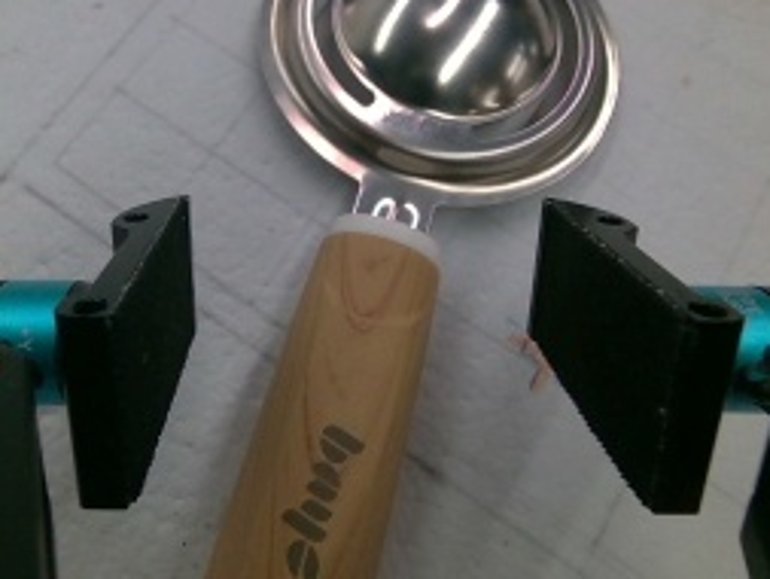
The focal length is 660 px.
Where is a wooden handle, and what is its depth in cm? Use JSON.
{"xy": [302, 528], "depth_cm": 8.8}
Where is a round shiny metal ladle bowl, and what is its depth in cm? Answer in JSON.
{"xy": [436, 53], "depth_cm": 13.0}
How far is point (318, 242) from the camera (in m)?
0.122
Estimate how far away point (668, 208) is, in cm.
12.6
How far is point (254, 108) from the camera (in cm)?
13.1
